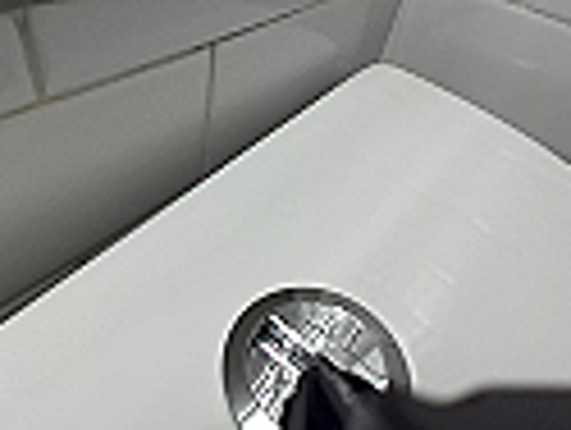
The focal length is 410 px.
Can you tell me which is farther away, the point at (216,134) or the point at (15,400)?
The point at (216,134)
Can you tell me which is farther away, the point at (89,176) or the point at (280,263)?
The point at (280,263)
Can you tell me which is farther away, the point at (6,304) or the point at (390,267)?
The point at (390,267)
